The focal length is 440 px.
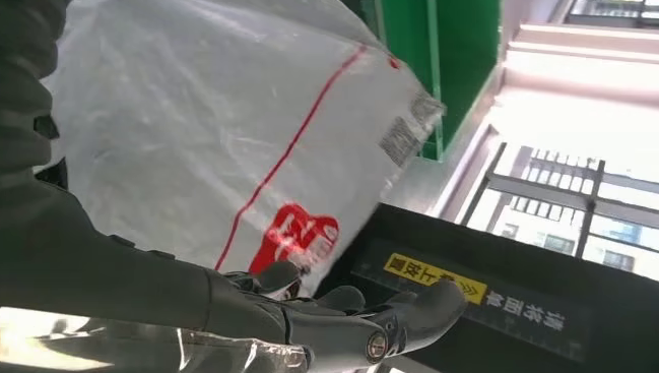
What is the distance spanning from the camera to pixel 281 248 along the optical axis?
333mm

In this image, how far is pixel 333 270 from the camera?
0.423 metres

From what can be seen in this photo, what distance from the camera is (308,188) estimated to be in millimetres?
341

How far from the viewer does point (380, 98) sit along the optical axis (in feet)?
1.228

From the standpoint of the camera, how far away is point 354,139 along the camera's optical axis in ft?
1.193

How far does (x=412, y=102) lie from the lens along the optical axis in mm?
400

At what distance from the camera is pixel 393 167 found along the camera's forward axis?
0.395 metres

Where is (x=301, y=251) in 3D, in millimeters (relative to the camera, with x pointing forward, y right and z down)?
(343, -22, 51)

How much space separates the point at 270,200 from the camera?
1.054 ft

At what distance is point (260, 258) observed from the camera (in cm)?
32.4

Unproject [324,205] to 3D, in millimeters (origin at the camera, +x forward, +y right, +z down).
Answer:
(352, -4, 15)

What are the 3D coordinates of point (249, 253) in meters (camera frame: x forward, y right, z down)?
(0.316, -0.057, 0.048)
